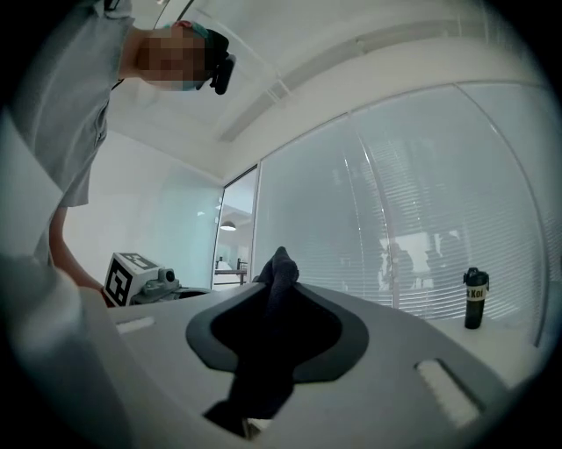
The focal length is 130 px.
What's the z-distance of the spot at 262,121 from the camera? It's roughly 1.6 m from the lens.
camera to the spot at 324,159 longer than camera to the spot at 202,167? no
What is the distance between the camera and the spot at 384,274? I'd say 0.5 m.
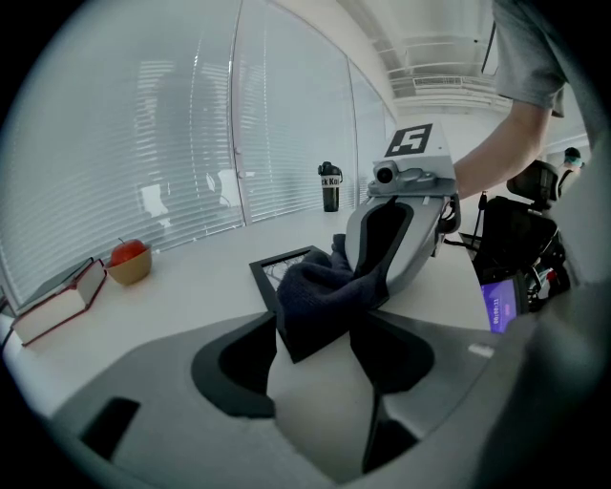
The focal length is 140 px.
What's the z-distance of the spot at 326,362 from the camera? It's roughly 0.1 m from the lens.
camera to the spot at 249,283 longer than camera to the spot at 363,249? yes
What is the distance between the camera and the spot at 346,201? I'd say 1.0 m.
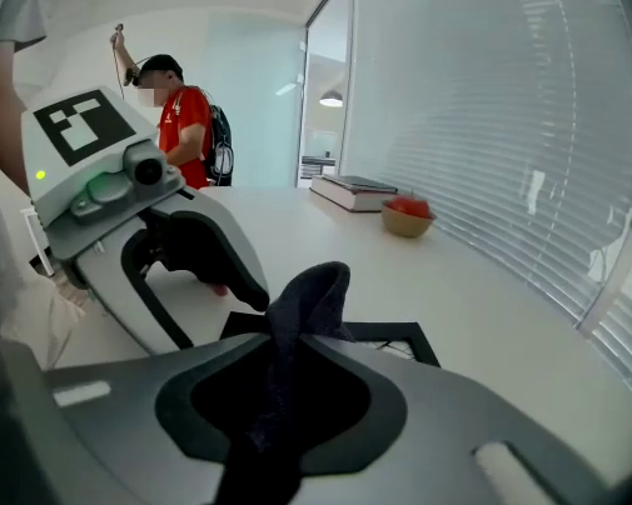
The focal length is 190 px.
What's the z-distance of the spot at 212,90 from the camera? It's roughly 1.1 m from the lens.
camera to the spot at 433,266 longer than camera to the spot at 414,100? no
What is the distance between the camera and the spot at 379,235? I'd say 0.3 m.
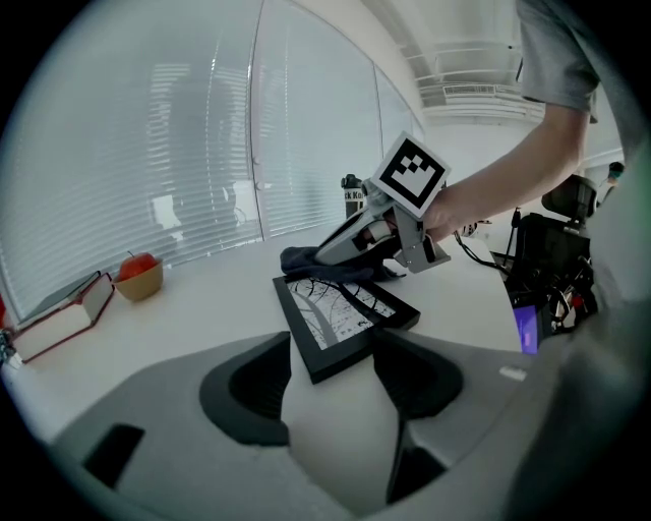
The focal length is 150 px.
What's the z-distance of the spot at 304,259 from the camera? It's roughly 0.2 m from the lens.
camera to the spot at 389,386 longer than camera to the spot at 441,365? yes
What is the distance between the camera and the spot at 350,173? I'd say 0.8 m.
